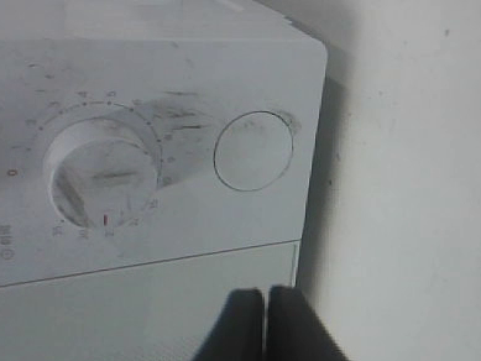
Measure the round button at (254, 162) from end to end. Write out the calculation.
Actual span ~ 3.5 cm
Opposite edges: (254, 111), (254, 191)
Apparent span = 191 - 111 = 80 px
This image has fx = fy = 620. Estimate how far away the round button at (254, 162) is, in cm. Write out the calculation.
Distance from the camera = focal length * actual span / apparent span = 620 * 3.5 / 80 = 27.1 cm
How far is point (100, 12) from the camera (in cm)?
25.1
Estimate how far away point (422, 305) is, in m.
0.230
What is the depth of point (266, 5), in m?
0.337
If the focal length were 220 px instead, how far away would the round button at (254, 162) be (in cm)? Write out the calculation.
Distance from the camera = focal length * actual span / apparent span = 220 * 3.5 / 80 = 9.6 cm
